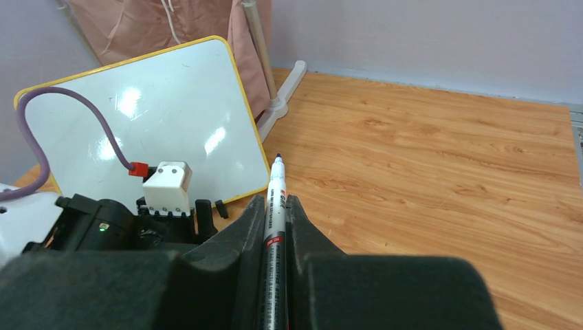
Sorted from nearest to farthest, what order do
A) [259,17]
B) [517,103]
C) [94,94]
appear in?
[94,94]
[259,17]
[517,103]

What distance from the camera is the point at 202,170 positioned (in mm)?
508

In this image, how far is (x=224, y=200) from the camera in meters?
0.527

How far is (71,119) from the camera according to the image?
469 mm

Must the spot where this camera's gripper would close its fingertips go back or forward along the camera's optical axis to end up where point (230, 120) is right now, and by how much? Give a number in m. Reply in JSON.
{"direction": "forward", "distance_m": 0.351}

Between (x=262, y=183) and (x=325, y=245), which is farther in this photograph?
(x=262, y=183)

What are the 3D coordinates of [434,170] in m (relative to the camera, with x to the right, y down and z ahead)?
(0.269, 0.014, 0.544)

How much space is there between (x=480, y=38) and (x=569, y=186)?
1.061 ft

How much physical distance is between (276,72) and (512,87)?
57.0cm

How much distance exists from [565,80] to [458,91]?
187mm

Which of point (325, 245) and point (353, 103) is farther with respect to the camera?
point (353, 103)

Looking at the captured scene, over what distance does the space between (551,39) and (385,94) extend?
0.314 meters

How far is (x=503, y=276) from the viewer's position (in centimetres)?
41.3

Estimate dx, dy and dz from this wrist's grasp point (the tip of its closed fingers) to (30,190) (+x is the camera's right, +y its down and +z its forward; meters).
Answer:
(-0.219, 0.004, 0.106)

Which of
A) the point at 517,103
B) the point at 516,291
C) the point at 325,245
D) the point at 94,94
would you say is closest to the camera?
the point at 325,245

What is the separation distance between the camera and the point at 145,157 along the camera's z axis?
0.490 m

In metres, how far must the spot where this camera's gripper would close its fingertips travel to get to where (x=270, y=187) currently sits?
0.010

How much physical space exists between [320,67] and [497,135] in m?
0.449

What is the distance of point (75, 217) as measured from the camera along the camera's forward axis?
0.270m

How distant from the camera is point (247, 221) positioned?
106mm

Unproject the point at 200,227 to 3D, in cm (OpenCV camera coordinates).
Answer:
(-12.9, 9.4, 43.2)

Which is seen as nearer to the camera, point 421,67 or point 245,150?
point 245,150

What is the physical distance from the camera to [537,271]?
411mm

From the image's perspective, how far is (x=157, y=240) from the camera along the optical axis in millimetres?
332

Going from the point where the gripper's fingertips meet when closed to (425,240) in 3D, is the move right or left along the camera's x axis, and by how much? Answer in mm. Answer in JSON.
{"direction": "right", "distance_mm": 222}

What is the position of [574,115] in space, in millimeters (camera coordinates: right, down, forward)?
(579, -96, 593)

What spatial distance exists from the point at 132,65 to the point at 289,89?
0.376 metres
